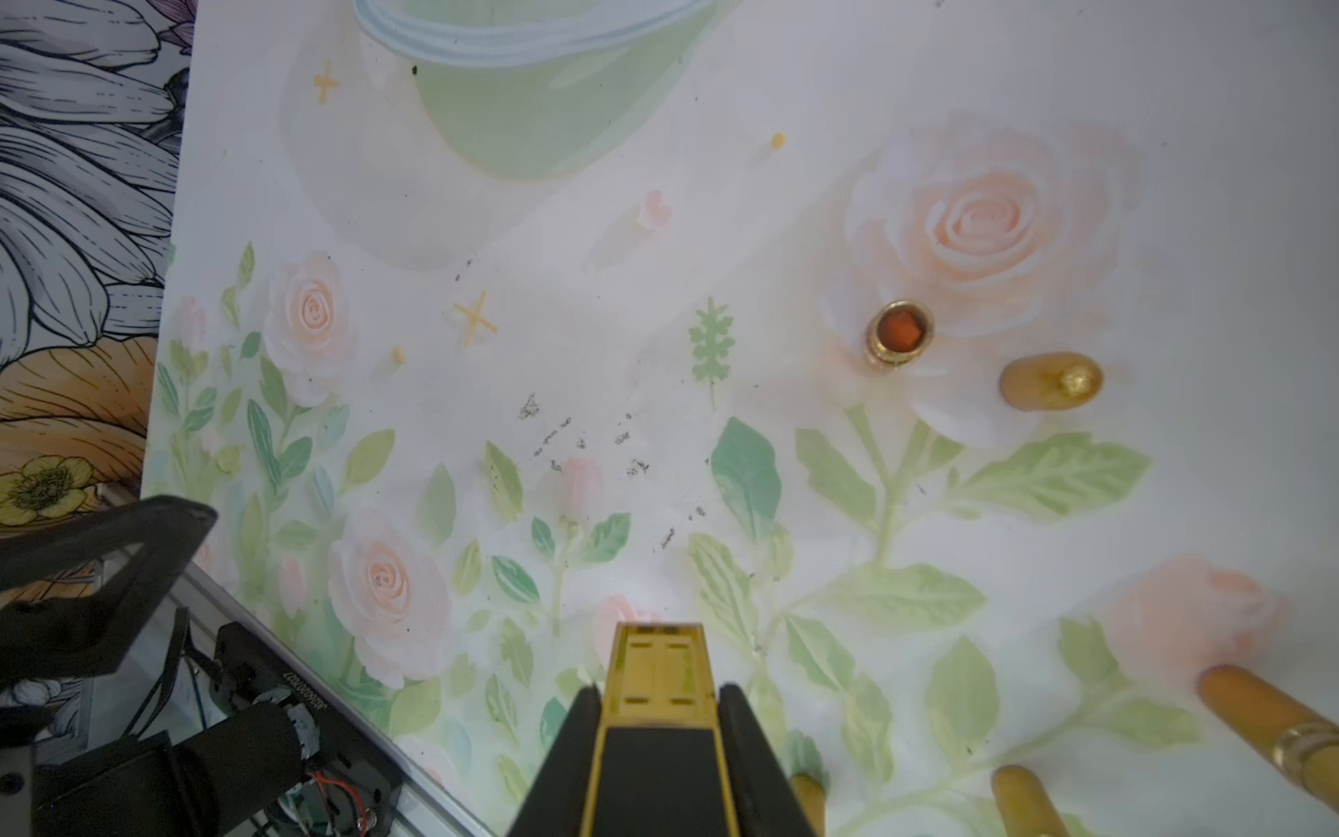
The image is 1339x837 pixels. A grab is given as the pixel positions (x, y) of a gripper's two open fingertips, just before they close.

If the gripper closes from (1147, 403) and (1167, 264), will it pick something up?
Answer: No

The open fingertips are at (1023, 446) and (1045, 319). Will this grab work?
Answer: Yes

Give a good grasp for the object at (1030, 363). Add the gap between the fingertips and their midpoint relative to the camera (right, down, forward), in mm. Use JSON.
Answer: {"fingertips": [[1033, 326], [1038, 440]], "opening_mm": 39, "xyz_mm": [138, -18, 170]}

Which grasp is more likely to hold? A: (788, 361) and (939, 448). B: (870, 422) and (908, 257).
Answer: B

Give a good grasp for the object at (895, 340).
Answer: [[849, 306], [937, 379]]

